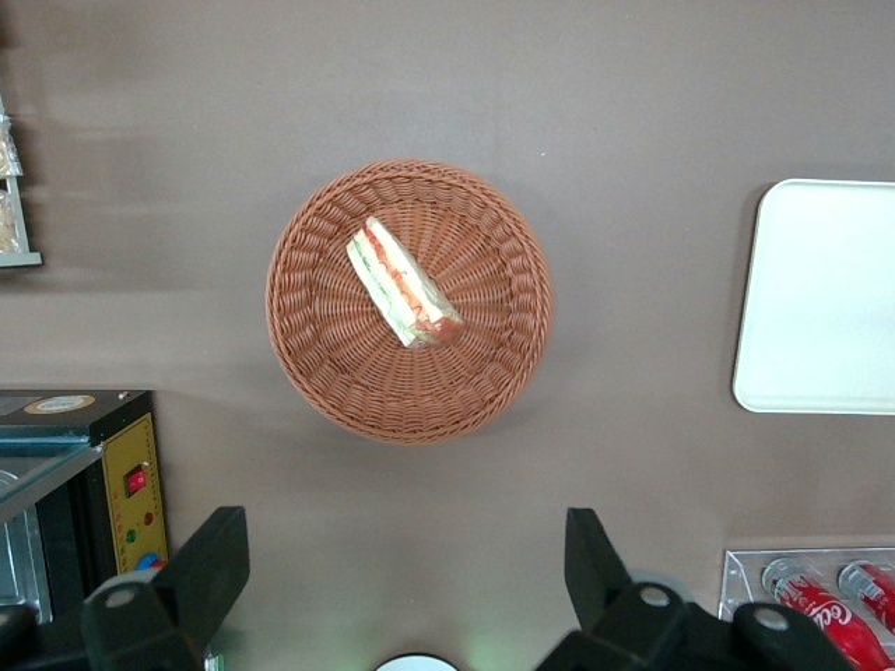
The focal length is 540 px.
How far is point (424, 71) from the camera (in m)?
0.558
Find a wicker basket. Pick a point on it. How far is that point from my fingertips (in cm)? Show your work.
Where the fingertips would meet: at (411, 516), depth ≈ 16.3 cm
Wicker basket: at (389, 392), depth ≈ 61.0 cm
Forward = object depth - fingertip depth = 61.0 - 16.3 = 44.7 cm
Right of the fingertips ≈ -5.7 cm
Down from the fingertips ≈ 0.3 cm
Straight-line distance = sqrt(forward^2 + right^2 + down^2) = sqrt(44.7^2 + (-5.7)^2 + 0.3^2) = 45.1 cm
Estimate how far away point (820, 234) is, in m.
0.601
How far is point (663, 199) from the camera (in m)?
0.591
